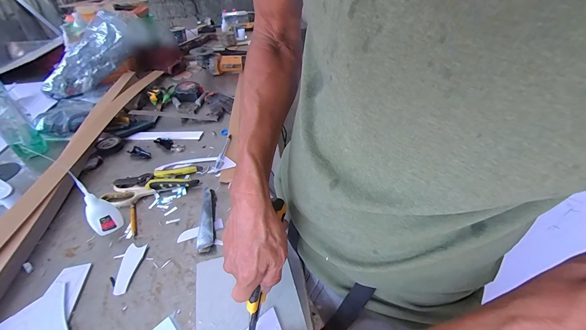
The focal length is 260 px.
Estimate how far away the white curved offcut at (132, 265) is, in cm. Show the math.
Edges: (138, 247), (113, 295)
Real size across the view ≈ 8.4 cm
Size in pixels = √((138 − 113)² + (295 − 247)²) = 54 px
Depth = focal length × real size / size in pixels = 260 × 8.4 / 54 = 40.4 cm
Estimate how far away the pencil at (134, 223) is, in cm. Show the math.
Edges: (132, 204), (134, 237)
Real size across the view ≈ 6.1 cm
Size in pixels = √((134 − 132)² + (237 − 204)²) = 33 px
Depth = focal length × real size / size in pixels = 260 × 6.1 / 33 = 48.1 cm
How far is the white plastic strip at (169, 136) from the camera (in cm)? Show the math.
Edges: (130, 135), (202, 135)
Real size across the view ≈ 19.1 cm
Size in pixels = 202 − 130 = 72 px
Depth = focal length × real size / size in pixels = 260 × 19.1 / 72 = 69.0 cm
